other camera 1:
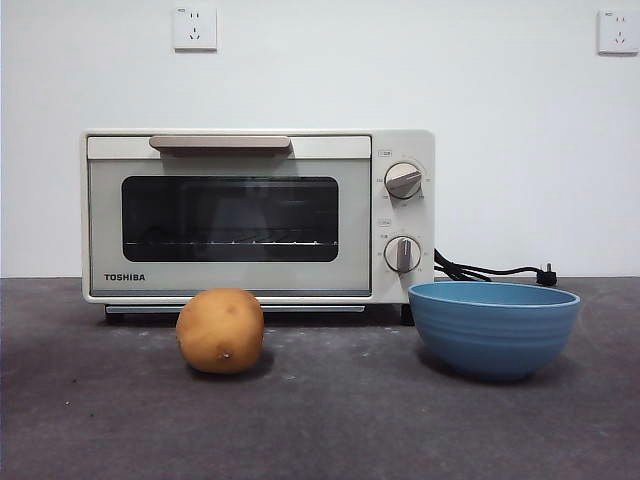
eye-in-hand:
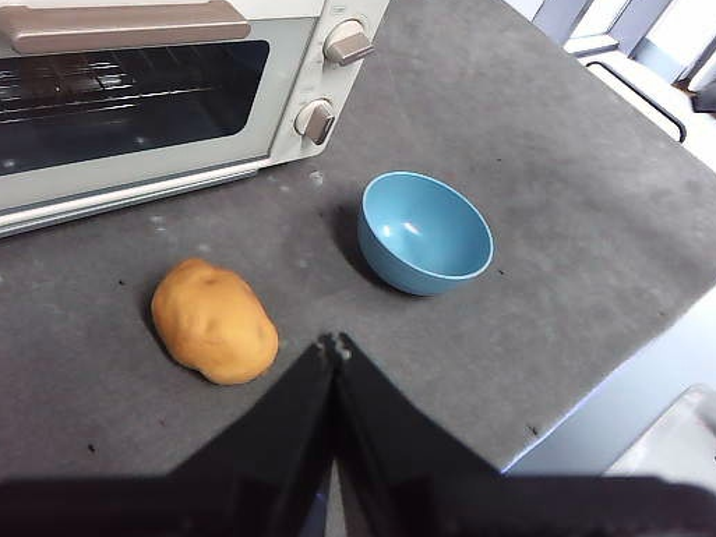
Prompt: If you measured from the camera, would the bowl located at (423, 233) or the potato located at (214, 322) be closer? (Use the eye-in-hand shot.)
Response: That would be the potato.

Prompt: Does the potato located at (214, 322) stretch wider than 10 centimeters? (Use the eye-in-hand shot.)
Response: no

